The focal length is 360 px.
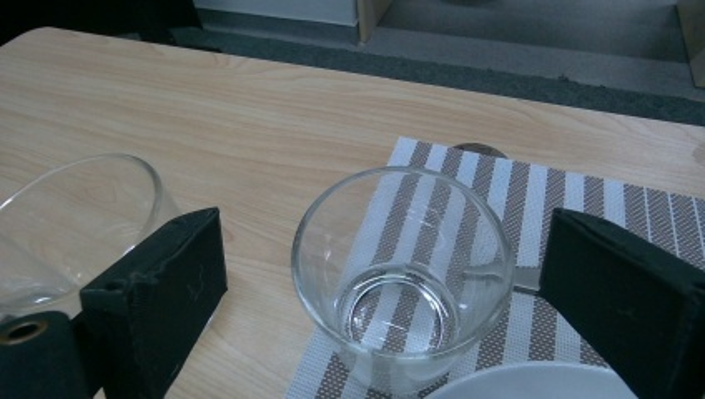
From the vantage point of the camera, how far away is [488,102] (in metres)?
0.29

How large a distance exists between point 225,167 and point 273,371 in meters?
0.15

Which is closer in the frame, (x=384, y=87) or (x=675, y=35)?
(x=384, y=87)

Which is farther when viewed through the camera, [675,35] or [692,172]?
[675,35]

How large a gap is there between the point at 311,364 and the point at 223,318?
0.186ft

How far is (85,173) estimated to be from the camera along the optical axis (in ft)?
0.54

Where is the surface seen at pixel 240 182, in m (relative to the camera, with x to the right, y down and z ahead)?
(-0.080, -0.012, 0.260)

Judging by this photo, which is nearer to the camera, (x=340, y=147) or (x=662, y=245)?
(x=662, y=245)

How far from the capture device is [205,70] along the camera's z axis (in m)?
0.35

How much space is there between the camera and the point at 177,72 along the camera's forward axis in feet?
1.17

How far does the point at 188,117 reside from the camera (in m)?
0.31

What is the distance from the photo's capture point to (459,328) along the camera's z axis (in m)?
0.18

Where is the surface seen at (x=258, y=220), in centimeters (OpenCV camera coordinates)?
(-6.1, 1.4, 23.8)

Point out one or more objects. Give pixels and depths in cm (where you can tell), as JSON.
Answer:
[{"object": "white plate", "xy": [532, 383], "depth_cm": 15.2}, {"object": "clear drinking glass", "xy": [403, 278]}, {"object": "striped placemat", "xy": [582, 206]}, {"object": "table", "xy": [207, 107], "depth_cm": 31.7}]

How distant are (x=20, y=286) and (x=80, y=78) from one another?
29.9 cm

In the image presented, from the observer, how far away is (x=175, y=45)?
1.43m

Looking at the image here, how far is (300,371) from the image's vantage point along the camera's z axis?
17.9cm

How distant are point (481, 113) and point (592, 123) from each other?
7.9cm
